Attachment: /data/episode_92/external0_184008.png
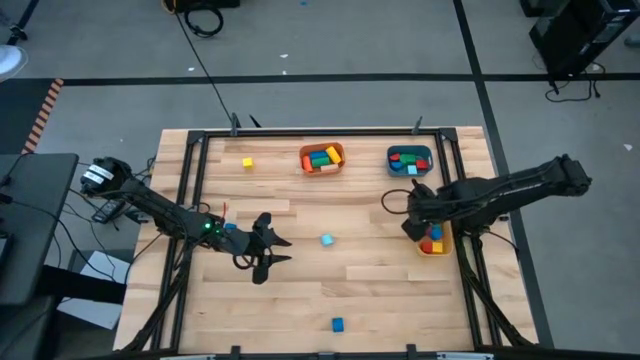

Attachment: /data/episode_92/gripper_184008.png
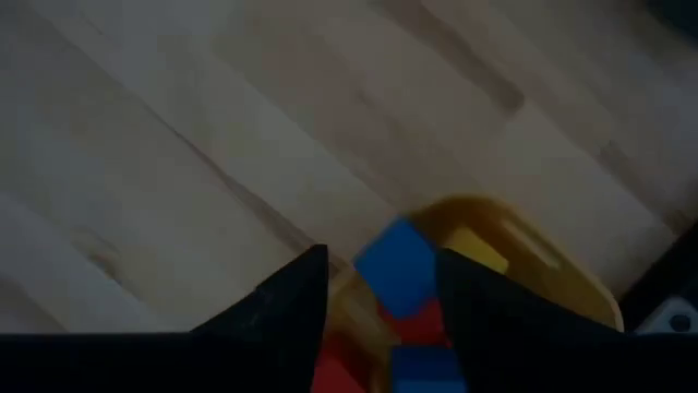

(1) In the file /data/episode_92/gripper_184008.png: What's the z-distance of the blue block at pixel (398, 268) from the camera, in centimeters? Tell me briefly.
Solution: 14.7 cm, roughly.
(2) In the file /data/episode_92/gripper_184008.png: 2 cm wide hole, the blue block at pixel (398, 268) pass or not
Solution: no
